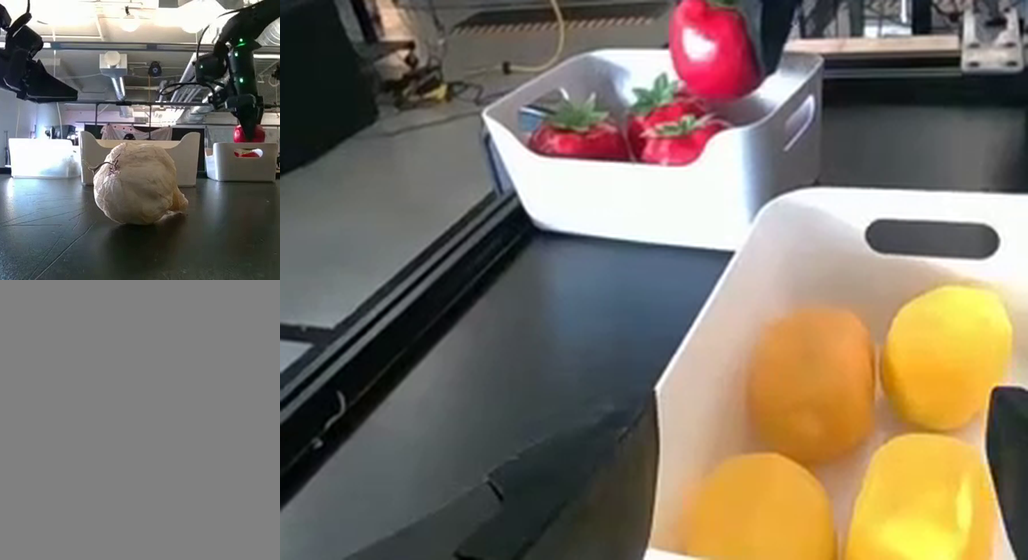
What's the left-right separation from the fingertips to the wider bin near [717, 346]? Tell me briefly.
For the wider bin near [717, 346]: 1.1in left.
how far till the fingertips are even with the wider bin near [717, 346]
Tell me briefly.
5.9in more.
